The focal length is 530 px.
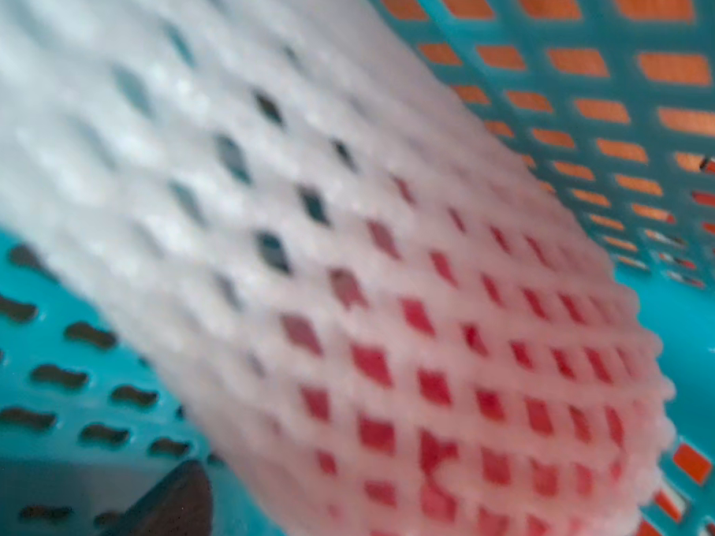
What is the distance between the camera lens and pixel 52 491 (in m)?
0.131

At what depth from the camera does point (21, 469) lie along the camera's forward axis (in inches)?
4.95

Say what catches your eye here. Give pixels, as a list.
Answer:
- netted apple (425, 370)

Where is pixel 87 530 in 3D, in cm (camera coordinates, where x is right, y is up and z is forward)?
(-5.6, -5.2, 14.1)

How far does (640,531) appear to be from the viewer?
0.429 feet

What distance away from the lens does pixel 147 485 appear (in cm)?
14.3

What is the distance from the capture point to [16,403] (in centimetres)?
11.9

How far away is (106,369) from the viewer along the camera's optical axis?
0.406 ft

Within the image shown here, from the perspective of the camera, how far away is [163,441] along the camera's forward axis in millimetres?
140

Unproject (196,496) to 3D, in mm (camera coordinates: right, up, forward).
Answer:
(-26, -35, 105)

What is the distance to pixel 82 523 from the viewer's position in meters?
0.139
